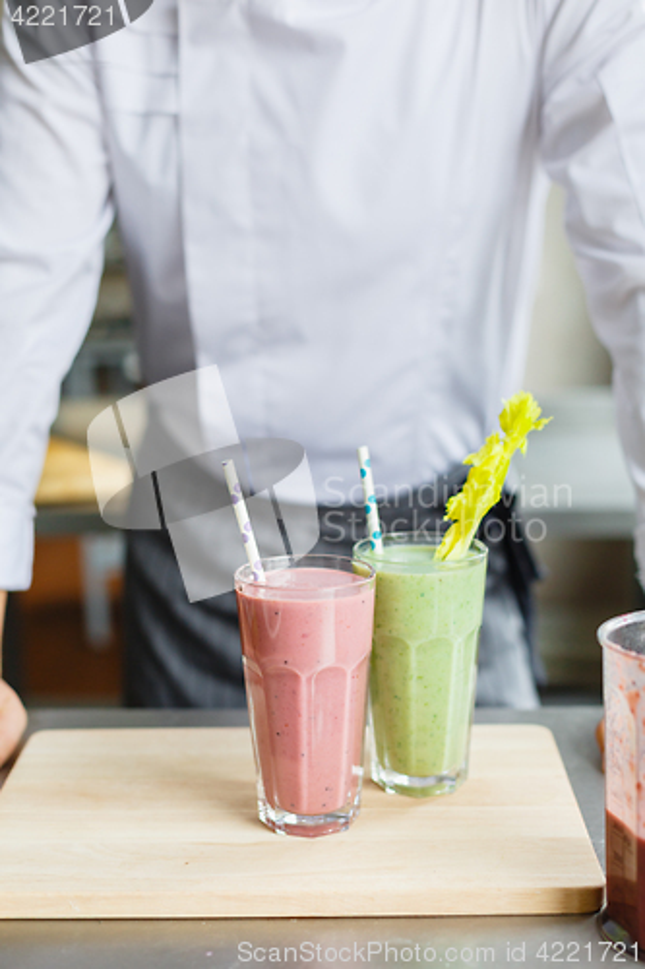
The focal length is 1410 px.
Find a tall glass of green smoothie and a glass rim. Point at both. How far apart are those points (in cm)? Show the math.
Tall glass of green smoothie: pixel (423, 661), depth: about 86.8 cm
Glass rim: pixel (299, 559), depth: about 87.2 cm
Gap across the image: about 9.9 cm
Depth gap = 87.2 - 86.8 = 0.4 cm
Straight-line distance = sqrt(gap across the image^2 + depth gap^2) = sqrt(9.9^2 + 0.4^2) = 9.9 cm
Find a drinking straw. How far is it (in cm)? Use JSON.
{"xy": [243, 520], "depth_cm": 83.8}
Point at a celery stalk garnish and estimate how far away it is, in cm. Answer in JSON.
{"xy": [489, 473], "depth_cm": 82.8}
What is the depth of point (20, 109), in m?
1.067
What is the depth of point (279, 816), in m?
0.836
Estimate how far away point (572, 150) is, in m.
1.065
